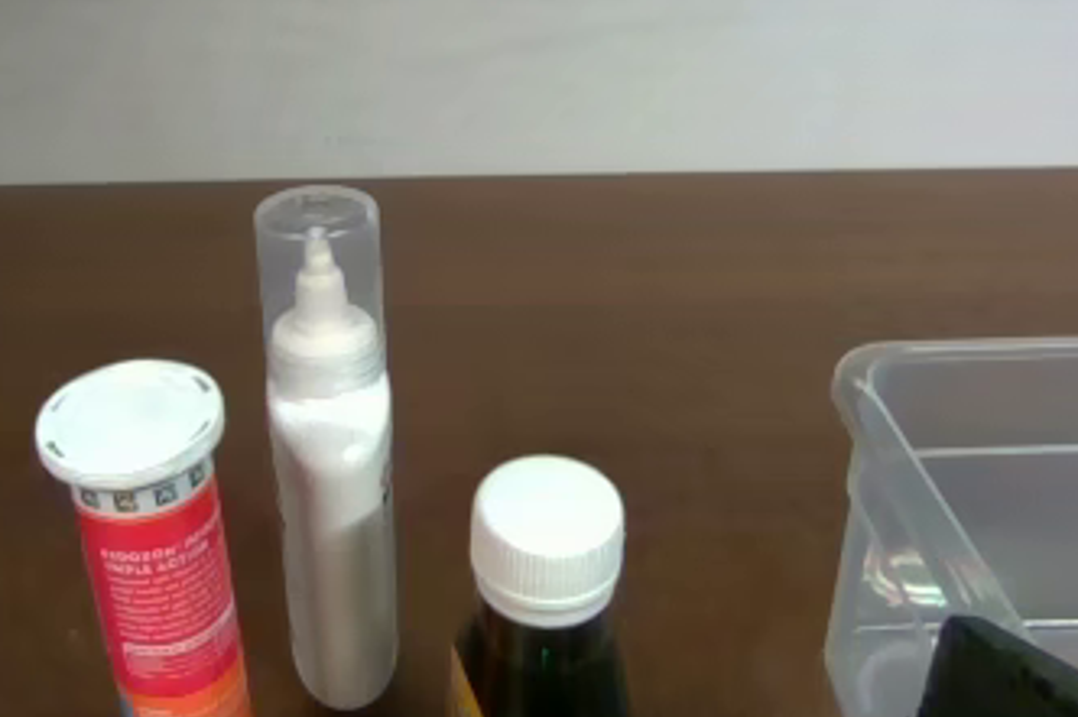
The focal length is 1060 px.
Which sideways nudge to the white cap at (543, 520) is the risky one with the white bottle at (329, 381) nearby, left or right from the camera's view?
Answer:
left
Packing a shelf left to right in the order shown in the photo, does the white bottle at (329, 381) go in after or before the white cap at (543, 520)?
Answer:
before
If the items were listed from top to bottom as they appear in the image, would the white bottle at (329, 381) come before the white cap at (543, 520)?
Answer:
yes
